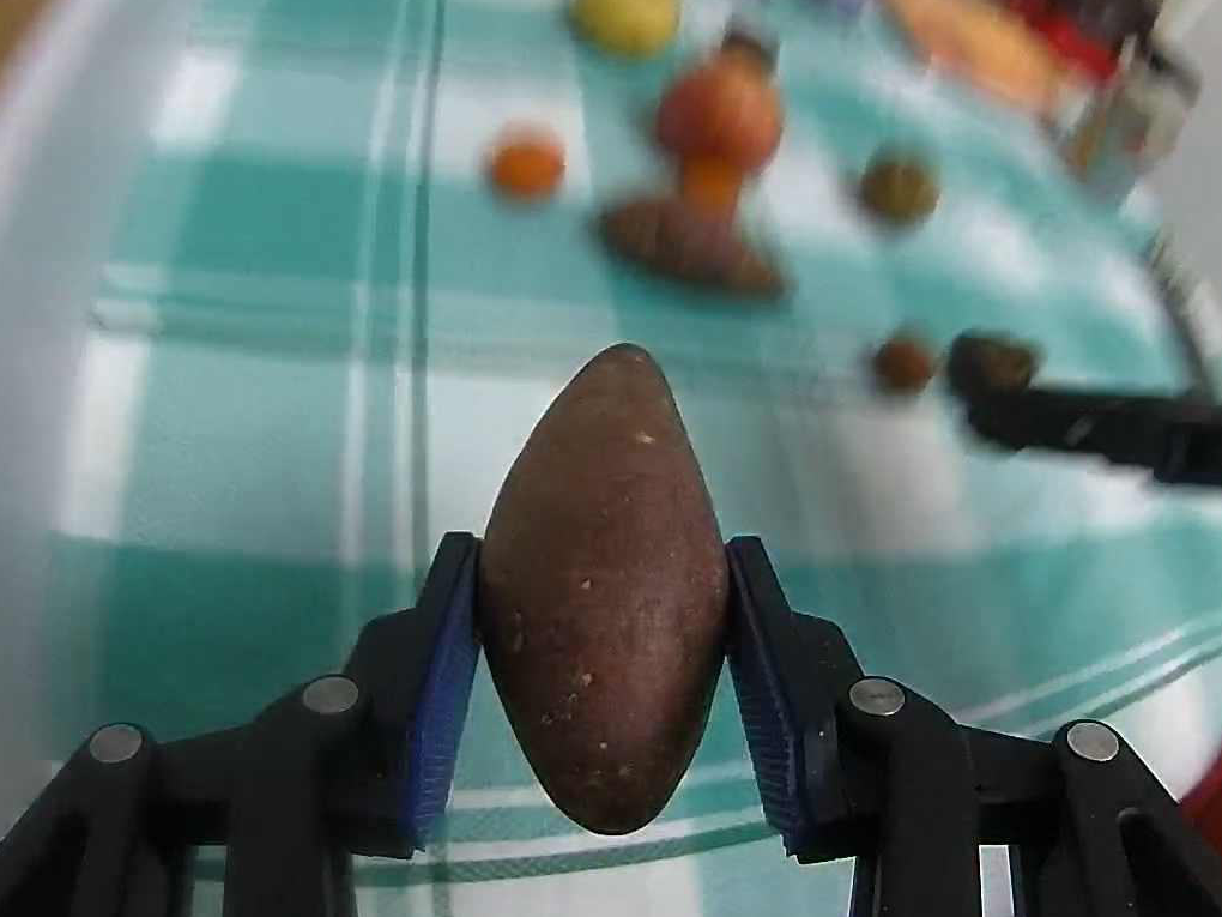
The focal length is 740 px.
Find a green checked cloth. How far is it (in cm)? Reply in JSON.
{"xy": [331, 342], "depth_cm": 25.6}
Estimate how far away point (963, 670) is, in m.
0.266
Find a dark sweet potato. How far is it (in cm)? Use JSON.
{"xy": [604, 568], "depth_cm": 9.8}
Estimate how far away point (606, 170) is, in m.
0.359
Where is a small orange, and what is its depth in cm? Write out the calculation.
Location: (531, 163)
Edges: (489, 166), (564, 166)
Apparent span = 564 - 489 = 75 px
Actual span ≈ 3.3 cm
Distance = focal length * actual span / apparent span = 740 * 3.3 / 75 = 32.6 cm
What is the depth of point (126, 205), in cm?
24.9
